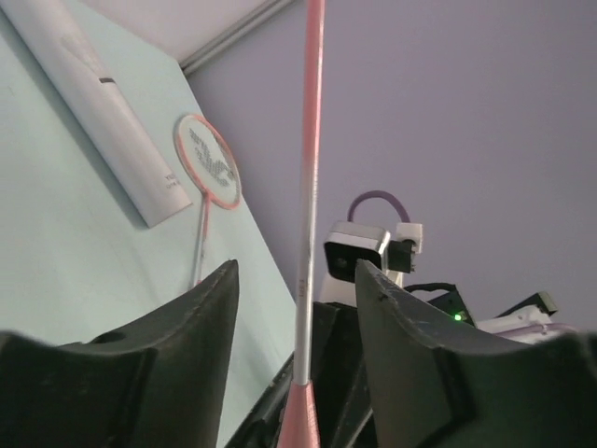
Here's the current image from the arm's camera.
Input: which is deeper the spot at (250,383) or the spot at (273,163)
Format: JSON
Output: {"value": "spot at (273,163)"}
Input: which is deeper the spot at (539,278) or the spot at (4,254)
Format: JSON
Output: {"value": "spot at (539,278)"}
Input: which is deeper the spot at (42,355) or the spot at (215,231)
Format: JSON
Output: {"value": "spot at (215,231)"}
Input: Determine whether the spot at (537,312) is positioned at a distance of less than 99 centimetres from the camera. Format: JSON
Output: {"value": true}
Input: From the spot at (250,383), how far is the spot at (273,163) (centimetres)? A rough figure will do. Format: JSON
Output: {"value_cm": 52}
Input: What's the distance between the spot at (537,312) and the spot at (215,231) (centimetres)? A rough figure will do. Format: JSON
Output: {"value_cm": 50}
